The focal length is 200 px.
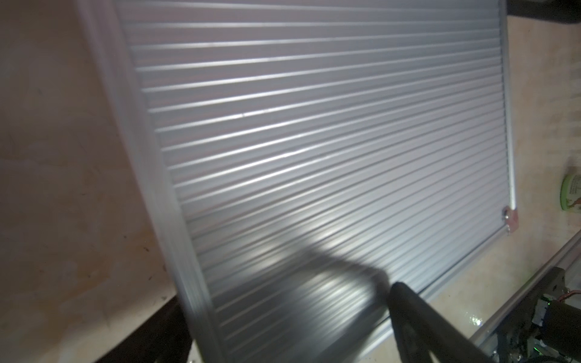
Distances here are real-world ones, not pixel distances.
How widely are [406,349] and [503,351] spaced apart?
34.9 centimetres

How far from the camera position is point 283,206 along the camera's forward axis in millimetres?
75

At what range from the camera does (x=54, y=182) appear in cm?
9.1

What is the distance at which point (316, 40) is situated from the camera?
7.5cm

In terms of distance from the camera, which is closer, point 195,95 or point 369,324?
point 195,95

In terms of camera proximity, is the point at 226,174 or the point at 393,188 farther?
the point at 393,188

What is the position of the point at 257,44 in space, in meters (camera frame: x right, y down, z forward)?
(-0.011, -0.041, 0.066)

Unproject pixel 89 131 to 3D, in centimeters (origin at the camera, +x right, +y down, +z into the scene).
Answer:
(-9.5, -2.1, 9.5)

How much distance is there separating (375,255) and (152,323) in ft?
0.297

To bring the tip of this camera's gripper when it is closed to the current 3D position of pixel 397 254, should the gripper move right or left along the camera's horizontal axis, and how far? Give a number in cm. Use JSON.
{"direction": "right", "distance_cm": 5.2}

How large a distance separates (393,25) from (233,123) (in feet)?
0.271

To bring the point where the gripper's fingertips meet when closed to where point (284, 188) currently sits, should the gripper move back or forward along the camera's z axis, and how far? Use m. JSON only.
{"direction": "back", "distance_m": 0.022}

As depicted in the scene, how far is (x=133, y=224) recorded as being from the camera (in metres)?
0.104

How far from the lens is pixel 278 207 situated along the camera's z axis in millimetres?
74

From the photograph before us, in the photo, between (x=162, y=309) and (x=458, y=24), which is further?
(x=458, y=24)

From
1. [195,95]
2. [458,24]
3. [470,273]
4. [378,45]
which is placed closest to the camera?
[195,95]

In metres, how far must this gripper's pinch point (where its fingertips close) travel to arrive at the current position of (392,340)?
0.155

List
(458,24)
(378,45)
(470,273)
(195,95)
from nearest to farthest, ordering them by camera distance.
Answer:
(195,95) < (378,45) < (458,24) < (470,273)

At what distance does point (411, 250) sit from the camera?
0.101 m

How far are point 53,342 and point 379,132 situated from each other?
0.175 m

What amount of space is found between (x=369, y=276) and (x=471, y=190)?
0.081 m

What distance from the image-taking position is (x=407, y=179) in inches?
3.82

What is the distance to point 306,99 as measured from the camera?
0.074 meters

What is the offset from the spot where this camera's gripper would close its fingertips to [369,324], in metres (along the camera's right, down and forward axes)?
(0.037, 0.014, 0.001)

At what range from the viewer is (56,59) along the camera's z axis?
9.0 centimetres

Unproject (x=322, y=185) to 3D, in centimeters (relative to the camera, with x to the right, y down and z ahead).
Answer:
(1.2, 0.2, 7.9)

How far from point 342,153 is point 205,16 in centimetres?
6.2
